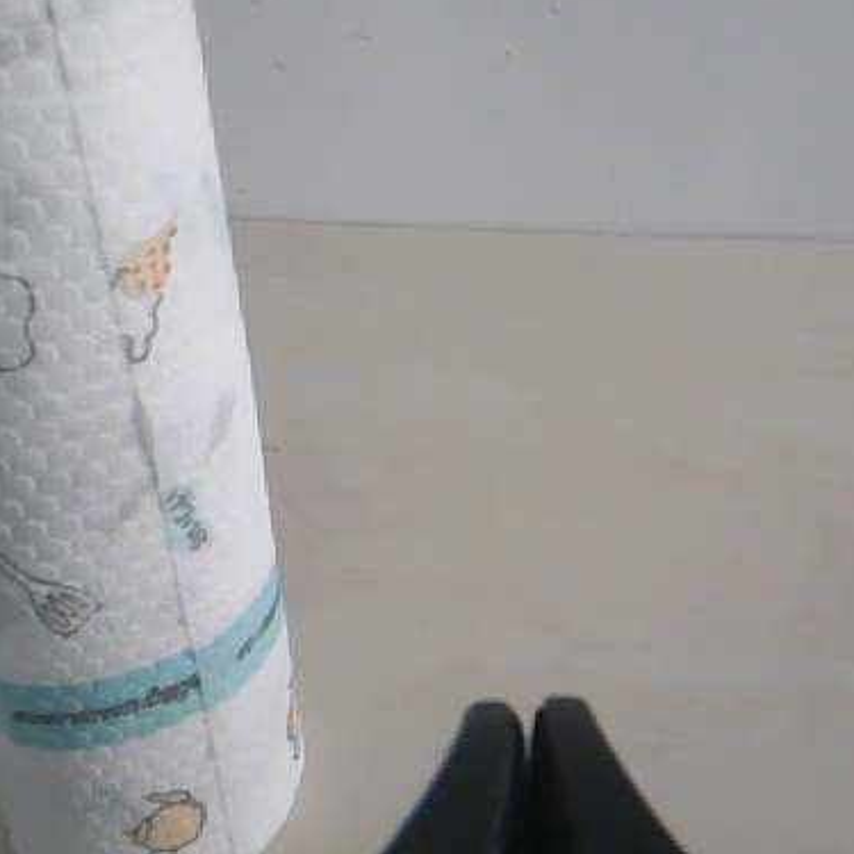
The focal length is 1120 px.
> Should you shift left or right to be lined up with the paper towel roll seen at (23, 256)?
left
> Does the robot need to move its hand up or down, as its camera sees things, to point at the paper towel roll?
up
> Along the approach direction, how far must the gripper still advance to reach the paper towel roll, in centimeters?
10.0
